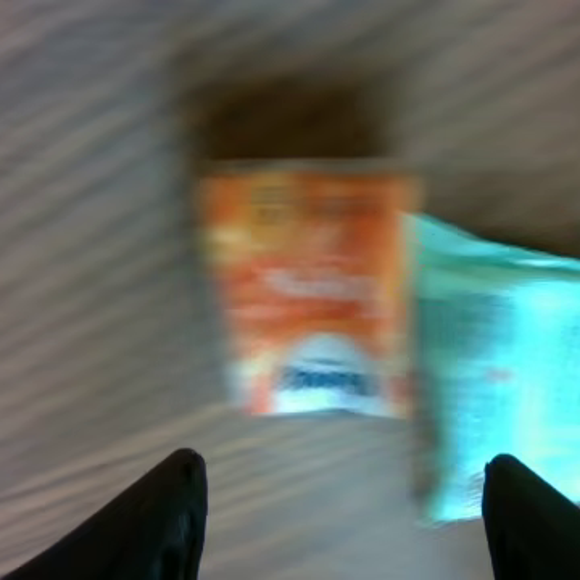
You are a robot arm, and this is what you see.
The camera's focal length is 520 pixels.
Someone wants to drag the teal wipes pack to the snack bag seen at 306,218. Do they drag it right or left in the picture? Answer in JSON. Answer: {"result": "left"}
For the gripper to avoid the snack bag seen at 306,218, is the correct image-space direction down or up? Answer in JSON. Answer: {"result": "down"}
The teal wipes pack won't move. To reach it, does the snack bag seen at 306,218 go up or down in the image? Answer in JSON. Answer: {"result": "down"}
